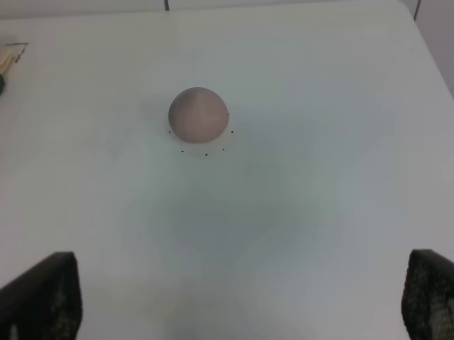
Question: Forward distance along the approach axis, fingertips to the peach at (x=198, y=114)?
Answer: ~14.0 inches

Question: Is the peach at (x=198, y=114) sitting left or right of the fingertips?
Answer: left

